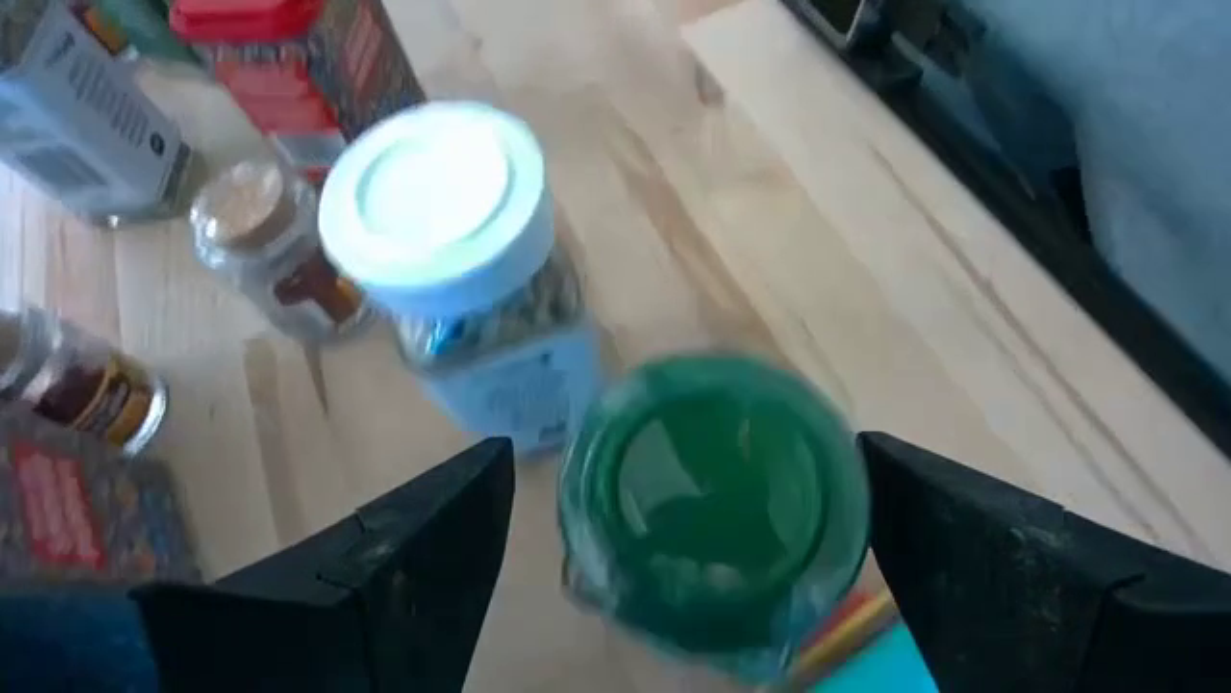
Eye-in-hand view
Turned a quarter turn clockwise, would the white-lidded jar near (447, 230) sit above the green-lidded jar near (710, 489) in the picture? Yes.
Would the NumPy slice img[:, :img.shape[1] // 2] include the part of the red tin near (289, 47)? Yes.
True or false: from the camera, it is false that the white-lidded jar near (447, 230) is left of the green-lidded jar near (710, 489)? False.
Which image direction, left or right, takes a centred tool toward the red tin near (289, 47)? Left.
